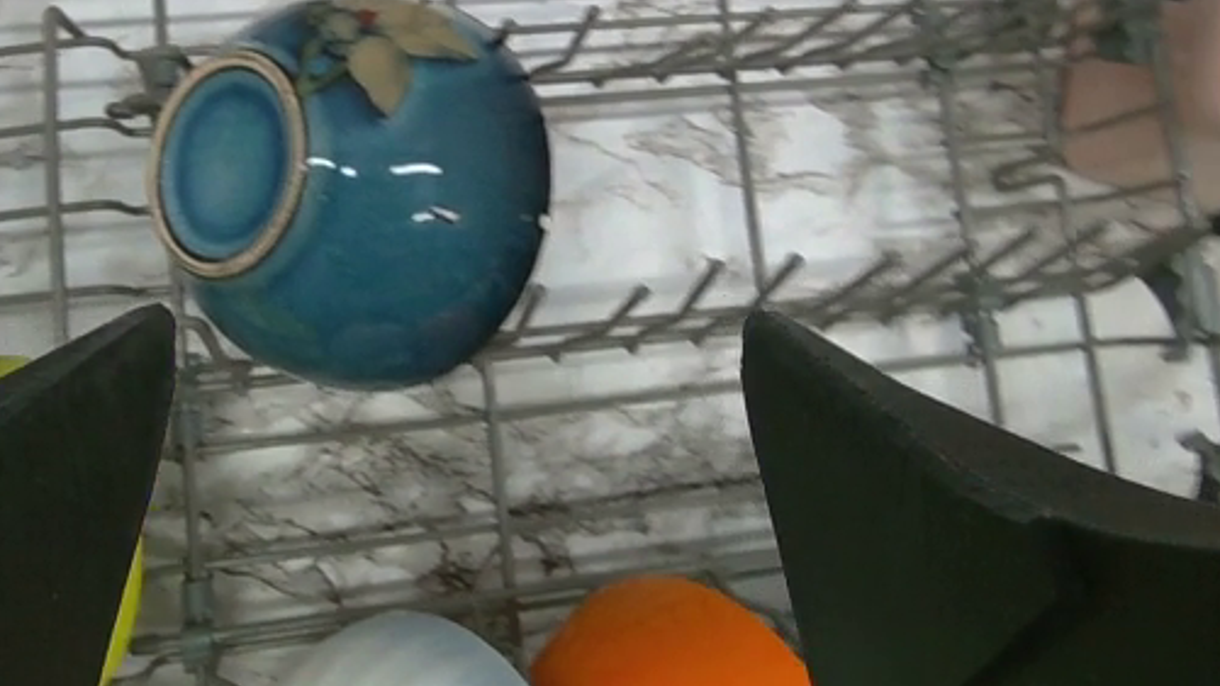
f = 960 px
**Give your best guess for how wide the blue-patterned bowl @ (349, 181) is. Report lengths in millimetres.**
106

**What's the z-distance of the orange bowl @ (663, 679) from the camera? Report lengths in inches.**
10.3

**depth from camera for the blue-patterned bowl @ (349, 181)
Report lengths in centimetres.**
23.8

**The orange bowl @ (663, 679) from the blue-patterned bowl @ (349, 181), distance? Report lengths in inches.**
6.4

